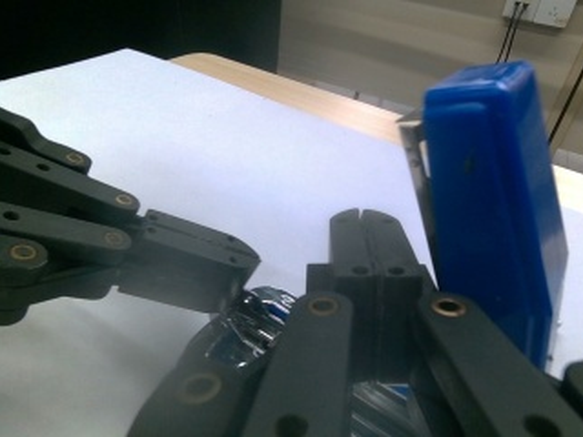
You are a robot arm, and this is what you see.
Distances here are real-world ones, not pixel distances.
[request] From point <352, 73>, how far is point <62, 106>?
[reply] Looks like 125.8 centimeters.
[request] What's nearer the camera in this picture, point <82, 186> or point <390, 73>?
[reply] Point <82, 186>, by the look of it.
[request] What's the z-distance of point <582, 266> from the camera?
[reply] 20.1 centimeters or so.
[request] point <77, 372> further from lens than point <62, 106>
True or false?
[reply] false
